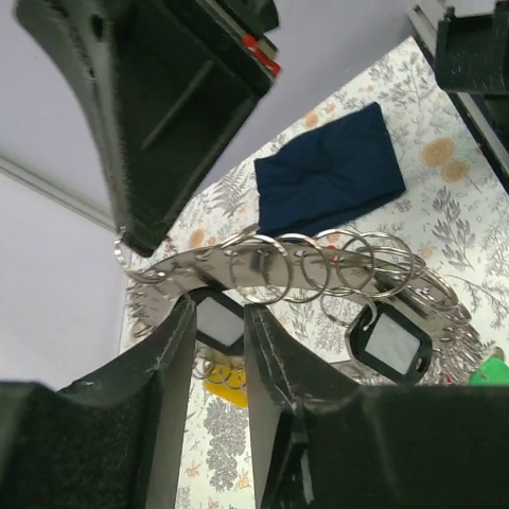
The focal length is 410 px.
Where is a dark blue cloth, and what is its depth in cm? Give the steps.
Position in the image: (336, 172)
Edge pixels: (260, 206), (392, 148)
Apparent size = sqrt((392 - 260)^2 + (206 - 148)^2) = 144 px
Physical size ≈ 21.1 cm
Distance from the camera = focal length * physical size / apparent size = 410 * 21.1 / 144 = 60.1 cm
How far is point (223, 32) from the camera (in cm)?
15.6
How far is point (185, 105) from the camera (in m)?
0.158
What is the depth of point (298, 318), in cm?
54.2
